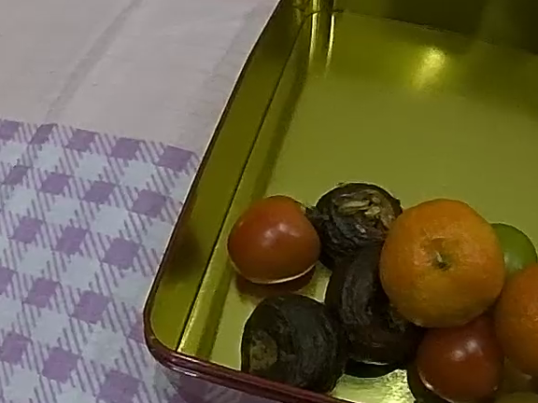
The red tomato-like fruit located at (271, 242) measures 3.3cm across.
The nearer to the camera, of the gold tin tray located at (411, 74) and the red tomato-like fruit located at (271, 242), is the red tomato-like fruit.
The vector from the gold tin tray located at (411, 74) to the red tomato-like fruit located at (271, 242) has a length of 13.7cm.
